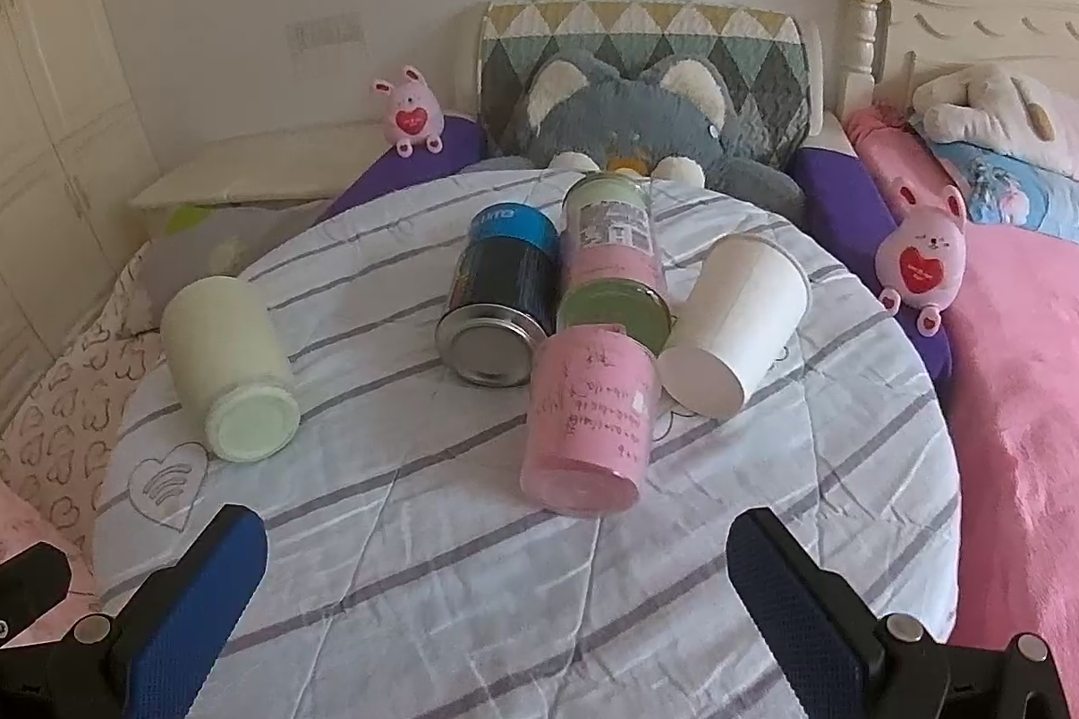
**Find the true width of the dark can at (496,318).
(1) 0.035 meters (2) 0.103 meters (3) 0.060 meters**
3

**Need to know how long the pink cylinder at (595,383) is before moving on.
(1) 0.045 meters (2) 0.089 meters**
2

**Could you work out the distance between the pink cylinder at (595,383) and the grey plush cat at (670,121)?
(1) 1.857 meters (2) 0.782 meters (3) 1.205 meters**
2

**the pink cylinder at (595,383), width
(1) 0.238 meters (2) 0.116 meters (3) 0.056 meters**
3

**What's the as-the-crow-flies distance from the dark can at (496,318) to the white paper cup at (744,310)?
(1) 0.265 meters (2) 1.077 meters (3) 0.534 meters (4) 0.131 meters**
4

